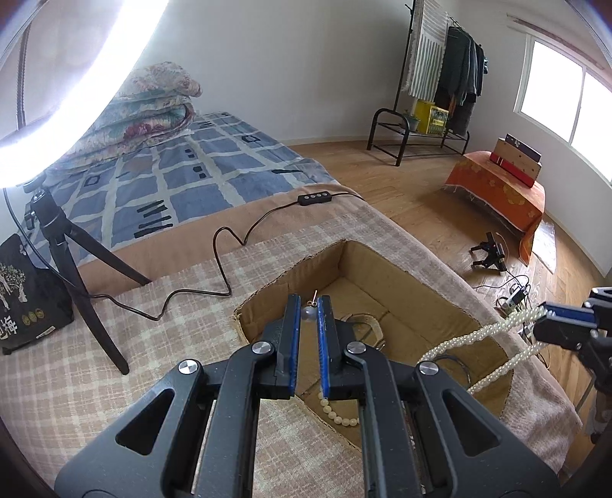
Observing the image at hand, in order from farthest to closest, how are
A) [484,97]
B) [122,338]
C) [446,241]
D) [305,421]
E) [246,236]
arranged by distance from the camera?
[484,97] > [446,241] > [246,236] > [122,338] > [305,421]

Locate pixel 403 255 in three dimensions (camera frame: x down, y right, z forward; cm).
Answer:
(2.2, 15.1, 34.9)

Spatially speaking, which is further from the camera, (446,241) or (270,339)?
(446,241)

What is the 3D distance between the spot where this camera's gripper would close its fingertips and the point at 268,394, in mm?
68

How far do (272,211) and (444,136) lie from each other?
2579mm

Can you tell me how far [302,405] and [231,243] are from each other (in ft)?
0.830

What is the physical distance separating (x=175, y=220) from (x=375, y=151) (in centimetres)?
171.7

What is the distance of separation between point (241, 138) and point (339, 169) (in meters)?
0.753

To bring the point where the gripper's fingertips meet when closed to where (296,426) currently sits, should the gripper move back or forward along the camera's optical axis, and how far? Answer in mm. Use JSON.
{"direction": "forward", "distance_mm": 35}

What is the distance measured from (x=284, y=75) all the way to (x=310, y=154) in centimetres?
57.7

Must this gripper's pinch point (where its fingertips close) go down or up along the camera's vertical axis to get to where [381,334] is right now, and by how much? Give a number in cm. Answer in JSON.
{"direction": "down", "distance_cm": 6.1}

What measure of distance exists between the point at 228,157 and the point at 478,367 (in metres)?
0.721

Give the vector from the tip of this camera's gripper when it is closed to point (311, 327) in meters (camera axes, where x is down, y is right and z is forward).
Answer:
(0.059, 0.006, 0.117)

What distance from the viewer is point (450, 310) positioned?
214 mm

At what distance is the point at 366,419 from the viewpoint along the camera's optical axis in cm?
5.0

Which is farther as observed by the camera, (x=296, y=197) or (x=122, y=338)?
(x=296, y=197)

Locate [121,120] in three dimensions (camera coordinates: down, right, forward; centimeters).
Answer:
(-43.0, -65.6, 55.6)

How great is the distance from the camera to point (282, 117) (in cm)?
142.6

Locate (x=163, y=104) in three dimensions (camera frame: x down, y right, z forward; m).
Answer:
(-0.488, -0.510, 0.617)

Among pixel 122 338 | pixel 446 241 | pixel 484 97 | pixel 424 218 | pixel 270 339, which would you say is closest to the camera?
pixel 270 339

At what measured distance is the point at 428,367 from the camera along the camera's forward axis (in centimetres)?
6.2

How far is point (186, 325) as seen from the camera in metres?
0.230

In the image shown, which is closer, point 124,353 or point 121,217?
point 124,353

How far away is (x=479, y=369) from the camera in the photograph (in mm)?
192

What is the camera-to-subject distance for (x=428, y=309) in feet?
0.761

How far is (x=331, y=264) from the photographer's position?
280 millimetres

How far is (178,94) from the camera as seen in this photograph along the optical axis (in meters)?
0.624
